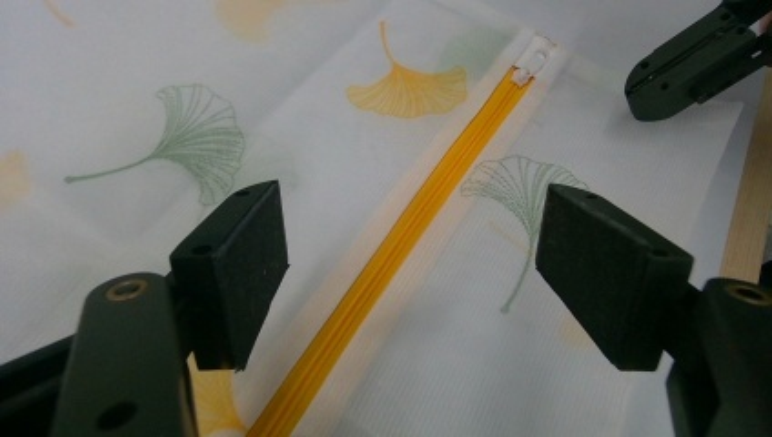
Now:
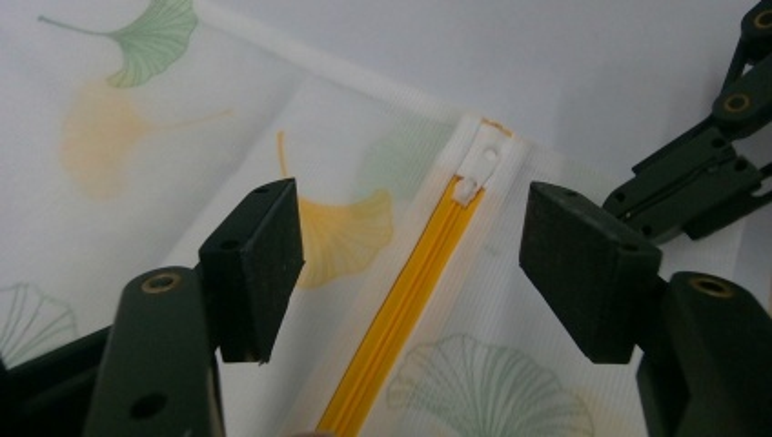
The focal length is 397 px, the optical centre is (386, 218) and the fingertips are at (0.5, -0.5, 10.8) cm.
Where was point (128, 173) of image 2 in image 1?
[270, 29]
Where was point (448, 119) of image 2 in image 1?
[509, 32]
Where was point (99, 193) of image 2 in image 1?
[247, 39]
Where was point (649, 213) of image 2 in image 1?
[667, 74]
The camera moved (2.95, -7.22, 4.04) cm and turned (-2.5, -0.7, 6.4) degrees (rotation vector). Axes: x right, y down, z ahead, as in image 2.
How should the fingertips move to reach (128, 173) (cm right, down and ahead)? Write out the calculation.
Same point in image 1: (270, 29)
Lens distortion: small
Corrected for the turn = (270, 29) rotated by (2.5, 0.7, -6.4) degrees = (251, 22)
Shift in y = 22 - 173 = -151 px
Pixels from centre = 22 - 218 = -196 px
Depth = (focal length * move down - pixels from centre * move ahead) / shift = (397 * (-7.22) - (-196) * 4.04) / (-151) = (-2866.34 - (-791.84)) / (-151) = -2074.5 / (-151) = 13.7 cm
Right of the camera = (x - centre x) * depth / focal length = (128 - 386) * 13.7 / 397 = -8.9 cm
Down from the camera = (y - centre y) * depth / focal length = (173 - 218) * 13.7 / 397 = -1.6 cm
Offset = (right, down, depth) - fingertips = (-8.9, -1.6, 13.7) - (0.5, -0.5, 10.8) = (-9.4, -1.1, 2.9) cm
Between the fingers? no
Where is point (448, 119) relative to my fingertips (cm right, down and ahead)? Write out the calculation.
Same point in image 1: (509, 32)
Lens distortion: small
Corrected for the turn = (509, 32) rotated by (2.5, 0.7, -6.4) degrees = (494, -4)
Shift in y = -4 - 119 = -123 px
Pixels from centre = -4 - 218 = -222 px
Depth = (focal length * move down - pixels from centre * move ahead) / shift = (397 * (-7.22) - (-222) * 4.04) / (-123) = (-2866.34 - (-896.88)) / (-123) = -1969.46 / (-123) = 16.0 cm
Right of the camera = (x - centre x) * depth / focal length = (448 - 386) * 16.0 / 397 = 2.5 cm
Down from the camera = (y - centre y) * depth / focal length = (119 - 218) * 16.0 / 397 = -4.0 cm
Offset = (right, down, depth) - fingertips = (2.5, -4.0, 16.0) - (0.5, -0.5, 10.8) = (2.0, -3.5, 5.2) cm
Between the fingers? no
